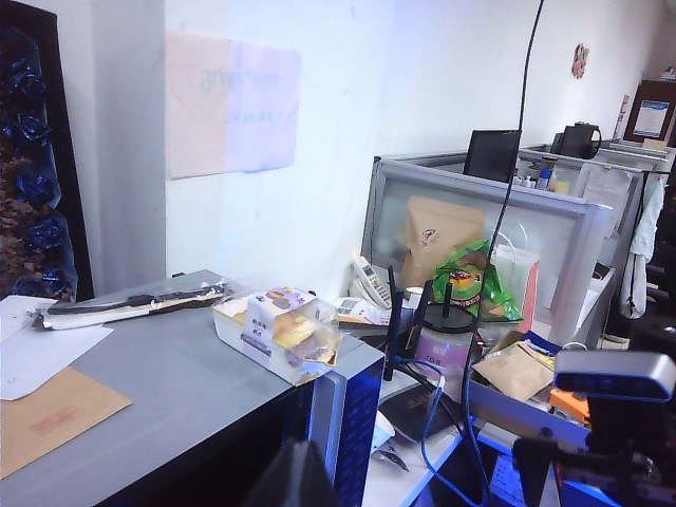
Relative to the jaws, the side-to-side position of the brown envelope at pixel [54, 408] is 23.0cm to the left.
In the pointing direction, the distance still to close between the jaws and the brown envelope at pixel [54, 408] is 21.5cm.
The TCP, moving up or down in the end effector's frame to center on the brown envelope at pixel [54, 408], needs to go 21.9cm down.
